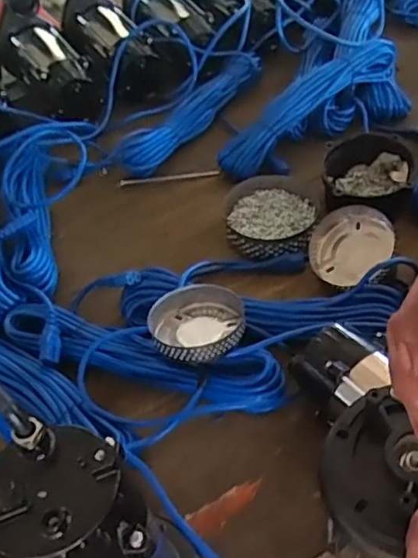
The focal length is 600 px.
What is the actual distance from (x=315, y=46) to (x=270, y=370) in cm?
74.2

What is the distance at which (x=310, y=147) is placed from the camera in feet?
3.303

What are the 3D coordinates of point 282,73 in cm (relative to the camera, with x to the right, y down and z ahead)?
(14.1, -38.5, 117.7)

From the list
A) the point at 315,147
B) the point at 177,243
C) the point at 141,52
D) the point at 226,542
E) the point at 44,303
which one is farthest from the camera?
the point at 141,52

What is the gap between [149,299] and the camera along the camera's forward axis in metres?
0.761

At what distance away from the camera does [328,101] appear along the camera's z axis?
39.17 inches

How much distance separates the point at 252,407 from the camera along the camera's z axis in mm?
650

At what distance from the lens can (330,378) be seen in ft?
1.932

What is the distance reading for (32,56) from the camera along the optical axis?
3.840ft

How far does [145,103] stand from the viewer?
1142mm

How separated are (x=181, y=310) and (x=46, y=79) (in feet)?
1.850

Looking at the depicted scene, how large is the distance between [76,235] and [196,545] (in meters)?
0.555

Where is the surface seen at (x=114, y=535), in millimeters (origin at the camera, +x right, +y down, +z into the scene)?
(-58, 156, 361)

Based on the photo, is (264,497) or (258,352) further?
(258,352)

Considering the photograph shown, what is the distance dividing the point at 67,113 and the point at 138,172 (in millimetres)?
227

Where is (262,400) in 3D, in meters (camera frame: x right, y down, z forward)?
(0.058, 0.133, 0.651)

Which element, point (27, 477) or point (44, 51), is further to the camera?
point (44, 51)

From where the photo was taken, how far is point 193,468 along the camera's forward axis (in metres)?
0.619

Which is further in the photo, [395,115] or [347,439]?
[395,115]

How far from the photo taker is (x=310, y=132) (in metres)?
1.019

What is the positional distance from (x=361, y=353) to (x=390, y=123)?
0.531 m

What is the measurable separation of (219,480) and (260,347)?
152 mm

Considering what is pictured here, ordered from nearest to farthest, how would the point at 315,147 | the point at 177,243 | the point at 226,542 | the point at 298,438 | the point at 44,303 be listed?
the point at 226,542 → the point at 298,438 → the point at 44,303 → the point at 177,243 → the point at 315,147
